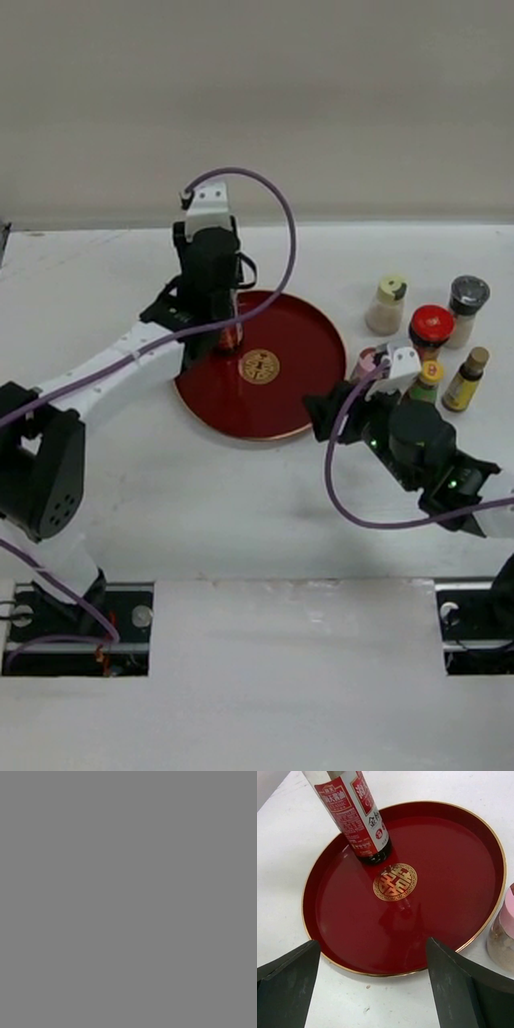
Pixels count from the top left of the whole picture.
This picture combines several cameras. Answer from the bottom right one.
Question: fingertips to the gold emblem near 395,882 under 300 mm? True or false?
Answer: True

